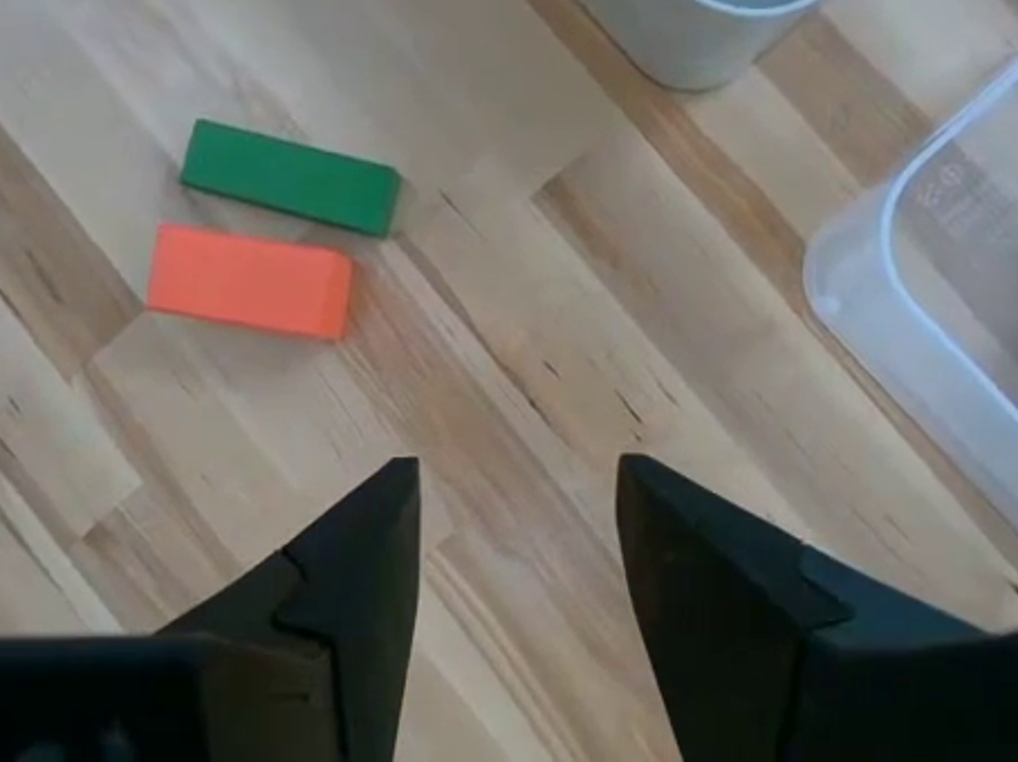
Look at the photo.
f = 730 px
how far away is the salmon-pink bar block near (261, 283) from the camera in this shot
240 millimetres
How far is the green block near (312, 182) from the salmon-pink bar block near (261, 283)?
42 millimetres
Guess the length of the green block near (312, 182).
76 millimetres
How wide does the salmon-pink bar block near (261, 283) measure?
28 millimetres
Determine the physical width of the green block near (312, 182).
24 millimetres
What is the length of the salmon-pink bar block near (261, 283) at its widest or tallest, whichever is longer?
67 millimetres
